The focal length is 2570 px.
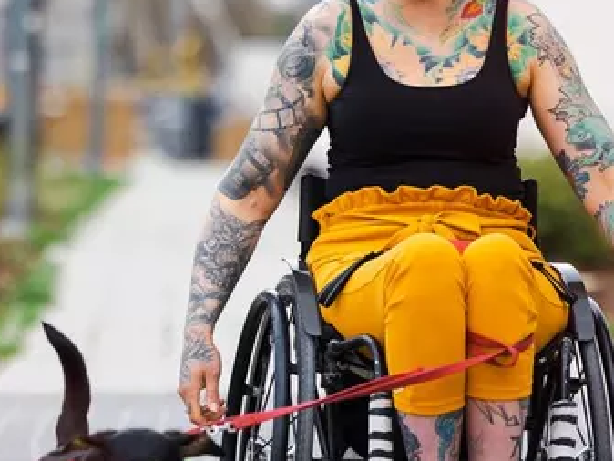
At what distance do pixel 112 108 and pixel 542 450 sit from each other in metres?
40.9

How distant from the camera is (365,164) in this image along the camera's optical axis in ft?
18.0

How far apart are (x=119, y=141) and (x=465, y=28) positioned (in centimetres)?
4087

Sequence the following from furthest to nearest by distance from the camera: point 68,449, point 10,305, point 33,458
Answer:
point 10,305 > point 33,458 > point 68,449

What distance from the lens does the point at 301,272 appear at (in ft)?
17.7

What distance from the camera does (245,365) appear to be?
567 centimetres

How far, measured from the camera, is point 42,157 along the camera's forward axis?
139ft

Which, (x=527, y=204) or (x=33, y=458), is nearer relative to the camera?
(x=527, y=204)

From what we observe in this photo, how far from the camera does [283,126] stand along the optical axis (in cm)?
560

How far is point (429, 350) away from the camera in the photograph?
5054 millimetres

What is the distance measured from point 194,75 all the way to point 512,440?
58.4m

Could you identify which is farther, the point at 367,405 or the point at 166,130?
the point at 166,130

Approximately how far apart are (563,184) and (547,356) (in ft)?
35.5

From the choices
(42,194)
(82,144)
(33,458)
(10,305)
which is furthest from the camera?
(82,144)

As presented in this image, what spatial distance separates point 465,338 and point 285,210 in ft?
66.4

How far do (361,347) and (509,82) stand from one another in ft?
2.21

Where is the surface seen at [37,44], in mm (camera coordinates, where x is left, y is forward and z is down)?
(2529, 24171, -1743)

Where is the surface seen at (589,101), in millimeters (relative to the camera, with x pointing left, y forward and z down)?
(-619, 5632, -283)

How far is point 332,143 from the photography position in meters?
5.54

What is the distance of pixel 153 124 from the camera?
181 feet

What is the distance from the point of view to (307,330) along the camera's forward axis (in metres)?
5.17

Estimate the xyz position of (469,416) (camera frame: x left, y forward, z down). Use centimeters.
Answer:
(-33, 517, 37)
